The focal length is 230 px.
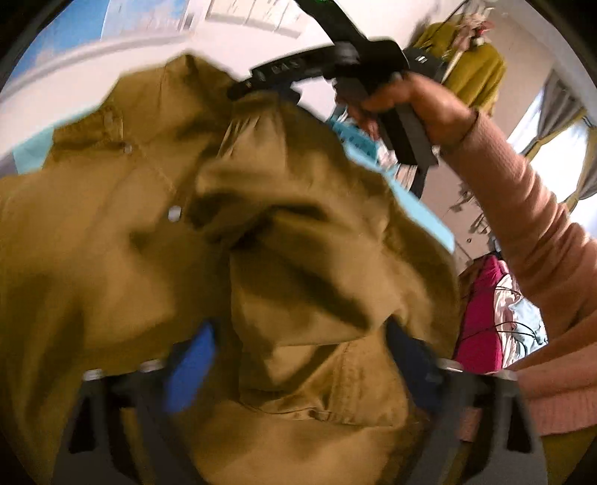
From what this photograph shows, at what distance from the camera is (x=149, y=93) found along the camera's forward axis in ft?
0.52

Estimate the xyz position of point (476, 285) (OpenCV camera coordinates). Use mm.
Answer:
(858, 154, 848)

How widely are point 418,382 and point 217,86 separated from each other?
1.024 ft

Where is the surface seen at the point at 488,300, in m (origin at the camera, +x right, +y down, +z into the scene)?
(0.800, 0.197, 0.699)

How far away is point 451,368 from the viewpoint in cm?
6.8

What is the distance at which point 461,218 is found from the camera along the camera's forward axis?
67.63 inches

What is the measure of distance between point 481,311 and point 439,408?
3.181 ft

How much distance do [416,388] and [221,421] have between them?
104 mm

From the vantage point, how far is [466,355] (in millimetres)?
597

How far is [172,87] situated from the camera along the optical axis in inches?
6.89

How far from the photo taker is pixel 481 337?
595 millimetres

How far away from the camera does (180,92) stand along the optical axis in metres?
0.18

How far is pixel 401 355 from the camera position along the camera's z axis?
9.6 cm

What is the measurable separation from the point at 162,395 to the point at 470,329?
3.258 ft

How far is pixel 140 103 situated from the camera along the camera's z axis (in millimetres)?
156

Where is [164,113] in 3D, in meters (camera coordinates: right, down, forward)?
(-0.151, -0.158, 0.187)

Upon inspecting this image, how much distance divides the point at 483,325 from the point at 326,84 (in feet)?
3.45
